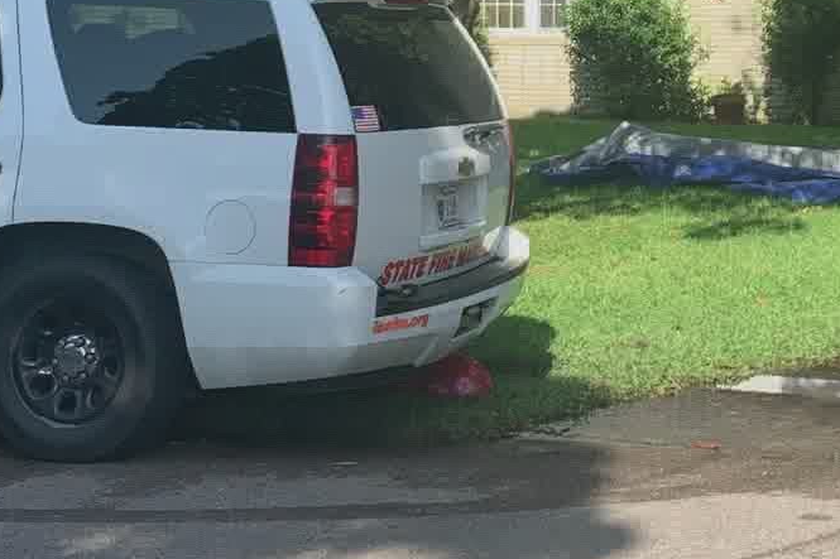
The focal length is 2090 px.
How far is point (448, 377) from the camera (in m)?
8.500
